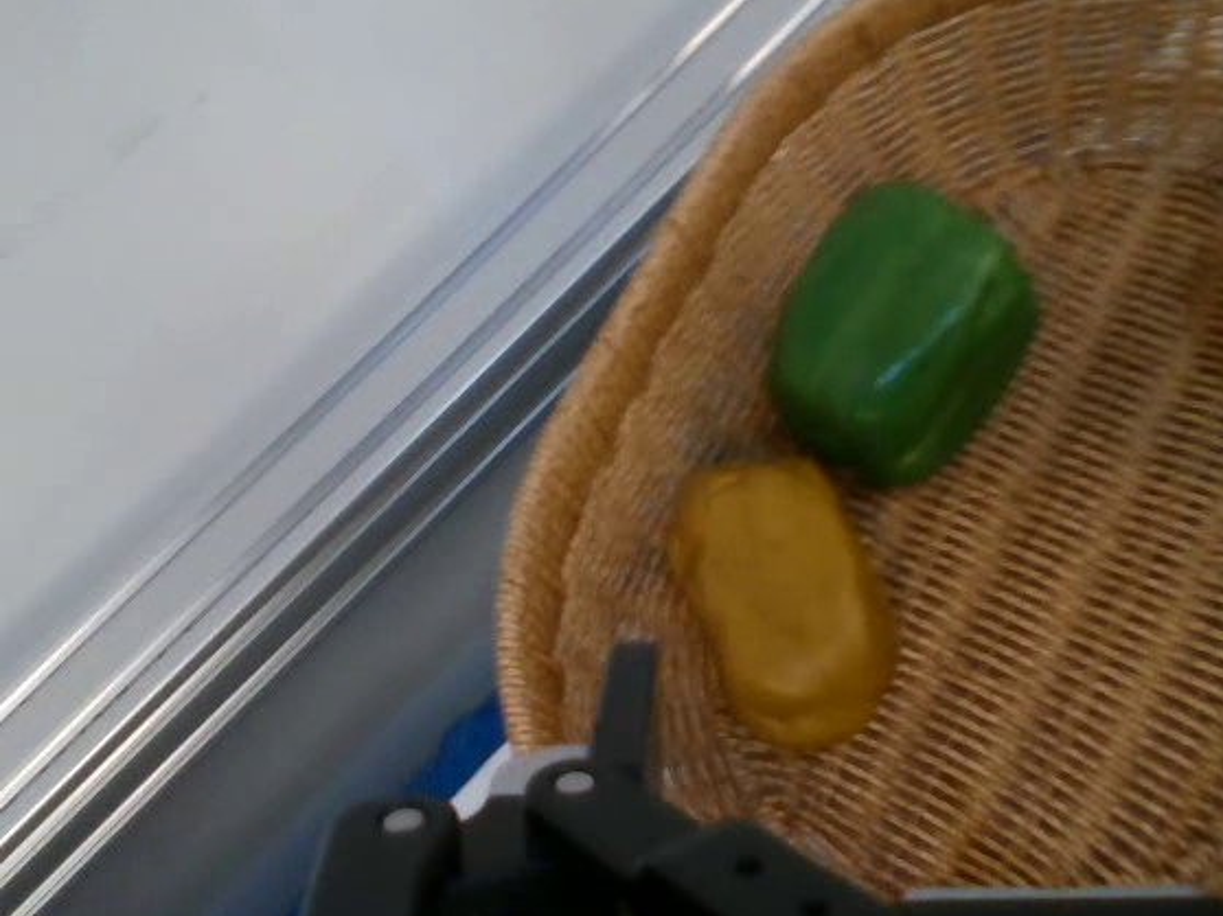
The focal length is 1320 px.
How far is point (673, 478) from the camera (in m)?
0.434
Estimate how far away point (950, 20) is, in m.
0.446
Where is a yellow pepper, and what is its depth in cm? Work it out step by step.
Location: (776, 577)
Edge pixels: (730, 468), (846, 738)
Apparent size = √((846 - 730)² + (738 - 468)²) = 294 px
Real size ≈ 8.5 cm
Distance from the camera = focal length × real size / apparent size = 1320 × 8.5 / 294 = 38.2 cm
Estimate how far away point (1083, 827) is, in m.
0.376
